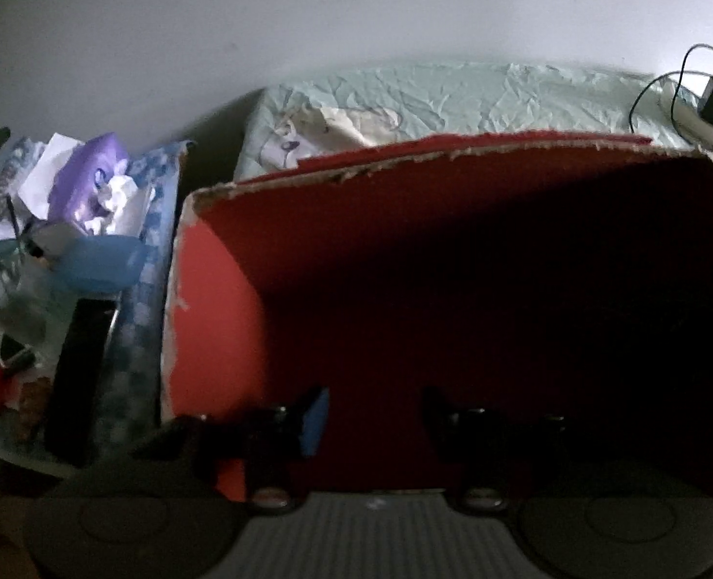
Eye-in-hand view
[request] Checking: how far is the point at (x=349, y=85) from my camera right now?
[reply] 41.7cm.
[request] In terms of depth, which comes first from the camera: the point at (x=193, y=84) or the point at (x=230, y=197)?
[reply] The point at (x=230, y=197).
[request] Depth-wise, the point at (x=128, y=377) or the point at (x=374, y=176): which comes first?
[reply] The point at (x=374, y=176).
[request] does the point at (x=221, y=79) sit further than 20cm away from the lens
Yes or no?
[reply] Yes.
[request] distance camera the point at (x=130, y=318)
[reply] 30.2cm.
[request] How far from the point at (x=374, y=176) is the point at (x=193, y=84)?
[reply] 46.7cm.
